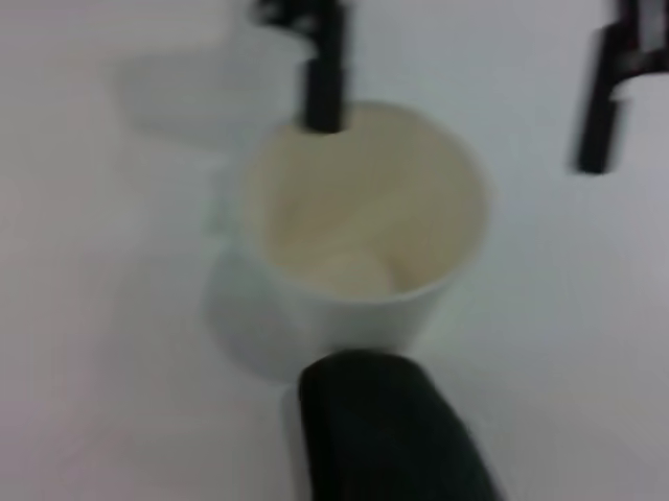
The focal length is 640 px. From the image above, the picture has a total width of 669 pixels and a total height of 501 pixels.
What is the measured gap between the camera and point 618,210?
0.274 metres

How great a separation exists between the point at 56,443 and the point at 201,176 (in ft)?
0.394

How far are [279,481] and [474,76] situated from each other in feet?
0.687

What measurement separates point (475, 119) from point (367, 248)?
94mm

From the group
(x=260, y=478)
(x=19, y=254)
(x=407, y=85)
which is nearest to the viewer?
(x=260, y=478)

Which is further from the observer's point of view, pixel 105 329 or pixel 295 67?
pixel 295 67

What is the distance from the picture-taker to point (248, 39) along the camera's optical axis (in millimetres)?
321

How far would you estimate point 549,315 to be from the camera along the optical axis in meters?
0.247

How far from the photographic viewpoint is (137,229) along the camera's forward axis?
0.862ft

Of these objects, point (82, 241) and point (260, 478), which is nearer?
point (260, 478)

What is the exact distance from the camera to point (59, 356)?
23.4cm

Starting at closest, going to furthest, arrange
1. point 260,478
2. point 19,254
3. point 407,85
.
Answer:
point 260,478, point 19,254, point 407,85

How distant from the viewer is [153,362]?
0.234 meters

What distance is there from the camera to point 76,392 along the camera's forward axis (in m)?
0.227

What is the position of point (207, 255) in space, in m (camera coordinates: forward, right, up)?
(0.257, -0.049, -0.001)

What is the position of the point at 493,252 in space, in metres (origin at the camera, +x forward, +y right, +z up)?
(0.261, 0.068, 0.000)

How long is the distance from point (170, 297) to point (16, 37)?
0.170 meters

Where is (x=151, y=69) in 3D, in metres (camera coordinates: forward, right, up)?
(0.308, -0.085, 0.089)

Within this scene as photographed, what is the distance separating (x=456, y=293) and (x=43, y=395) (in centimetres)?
15.7

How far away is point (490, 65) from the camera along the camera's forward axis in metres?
0.316

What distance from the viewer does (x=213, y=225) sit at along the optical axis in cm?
26.4

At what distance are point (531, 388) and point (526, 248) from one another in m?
0.060
